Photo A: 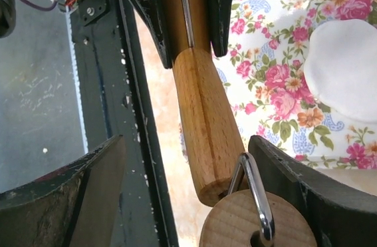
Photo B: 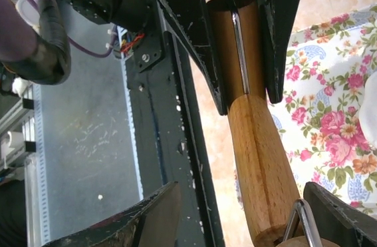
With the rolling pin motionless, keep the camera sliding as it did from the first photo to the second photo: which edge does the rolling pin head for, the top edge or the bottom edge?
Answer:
The bottom edge
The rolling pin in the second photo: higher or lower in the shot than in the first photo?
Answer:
Lower
